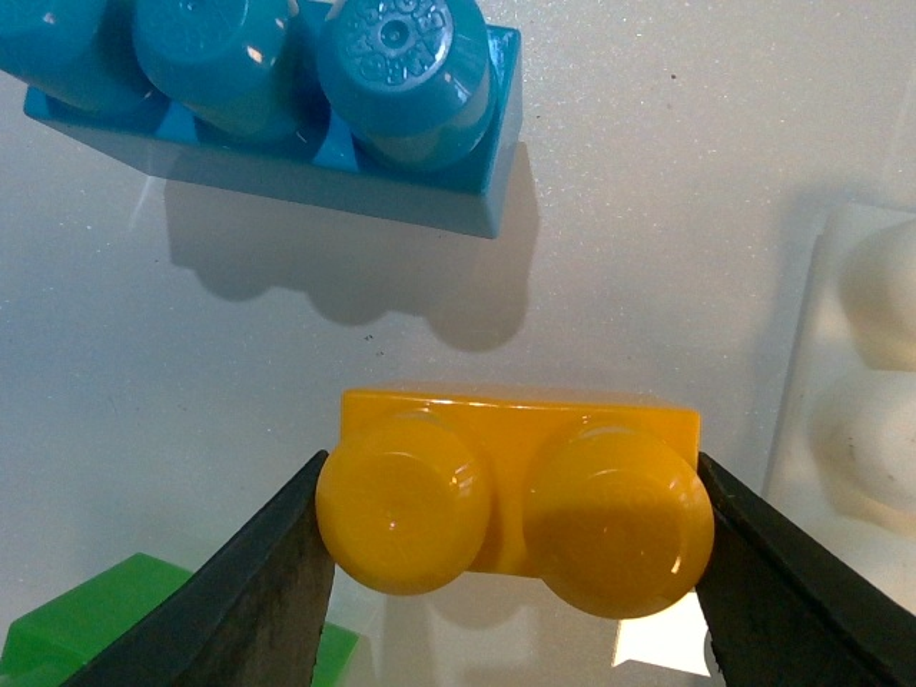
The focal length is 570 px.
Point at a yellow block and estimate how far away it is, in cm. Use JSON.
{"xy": [515, 431], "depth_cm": 9.5}
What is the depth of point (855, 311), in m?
0.118
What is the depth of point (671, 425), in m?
0.094
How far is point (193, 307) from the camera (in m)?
0.153
